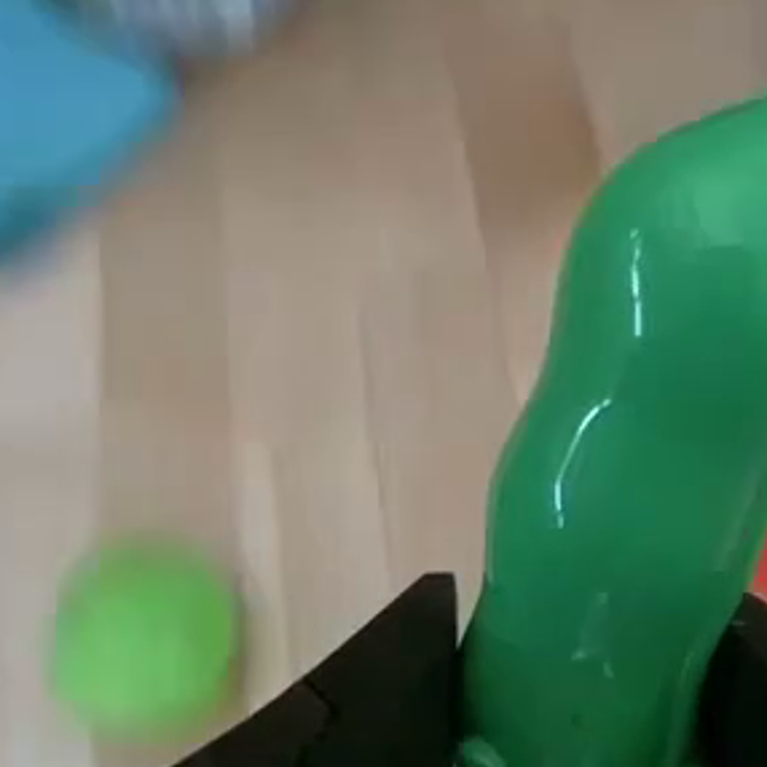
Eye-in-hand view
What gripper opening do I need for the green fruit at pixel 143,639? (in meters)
0.047

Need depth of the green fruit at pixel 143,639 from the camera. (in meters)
0.225

